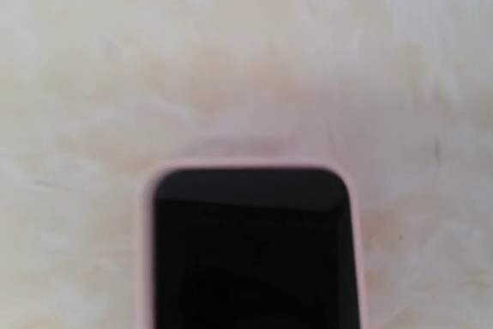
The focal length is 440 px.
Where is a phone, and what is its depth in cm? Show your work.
Position in the image: (254, 279)
Edge pixels: (145, 269), (362, 269)
Size in the image = 362 - 145 = 217 px
Real size ≈ 8.3 cm
Distance from the camera = focal length · real size / size in the image = 440 · 8.3 / 217 = 16.8 cm
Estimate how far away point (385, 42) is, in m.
0.196
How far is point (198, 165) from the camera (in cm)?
17.0
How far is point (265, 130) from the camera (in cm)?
17.7
